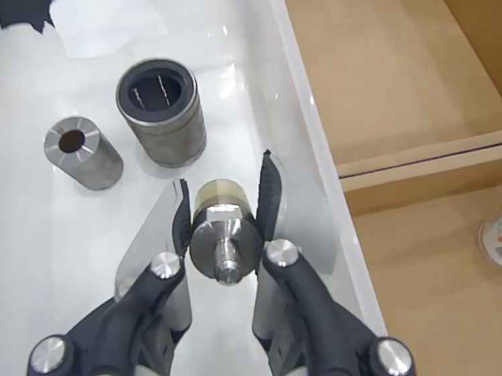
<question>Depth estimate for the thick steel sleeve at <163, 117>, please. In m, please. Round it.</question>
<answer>0.19 m.</answer>
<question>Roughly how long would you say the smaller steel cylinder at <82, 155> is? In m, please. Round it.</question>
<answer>0.06 m.</answer>
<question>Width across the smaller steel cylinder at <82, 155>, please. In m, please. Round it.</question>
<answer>0.03 m.</answer>
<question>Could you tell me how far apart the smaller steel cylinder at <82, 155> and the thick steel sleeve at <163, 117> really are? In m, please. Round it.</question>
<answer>0.06 m.</answer>
